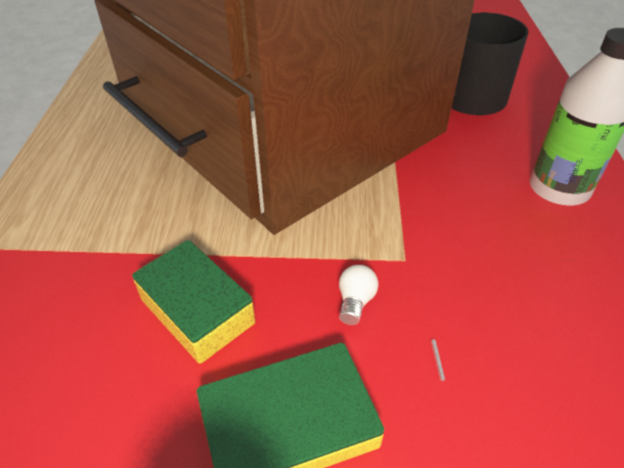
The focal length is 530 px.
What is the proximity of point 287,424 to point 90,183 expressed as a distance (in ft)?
1.167

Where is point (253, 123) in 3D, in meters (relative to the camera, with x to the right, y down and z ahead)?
(-0.049, -0.091, 0.439)

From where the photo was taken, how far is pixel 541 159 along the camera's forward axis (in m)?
0.533

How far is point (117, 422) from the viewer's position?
0.382 m

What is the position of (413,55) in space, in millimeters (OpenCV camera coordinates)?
(93, -165, 500)

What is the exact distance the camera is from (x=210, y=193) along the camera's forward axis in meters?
0.553

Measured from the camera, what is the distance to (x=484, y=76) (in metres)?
0.612

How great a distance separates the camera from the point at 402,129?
1.833 ft

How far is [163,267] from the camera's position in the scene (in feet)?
1.436

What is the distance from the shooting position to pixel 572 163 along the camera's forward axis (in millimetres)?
505

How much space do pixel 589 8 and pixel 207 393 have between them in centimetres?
261.4

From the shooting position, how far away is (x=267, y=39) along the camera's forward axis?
374mm

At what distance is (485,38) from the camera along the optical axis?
0.661 m

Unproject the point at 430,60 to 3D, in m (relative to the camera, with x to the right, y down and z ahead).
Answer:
(0.115, -0.168, 0.524)

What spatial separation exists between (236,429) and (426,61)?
14.82 inches

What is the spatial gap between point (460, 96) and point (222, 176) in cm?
31.2

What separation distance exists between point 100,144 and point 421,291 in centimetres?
40.4

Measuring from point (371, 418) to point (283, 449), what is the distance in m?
0.062
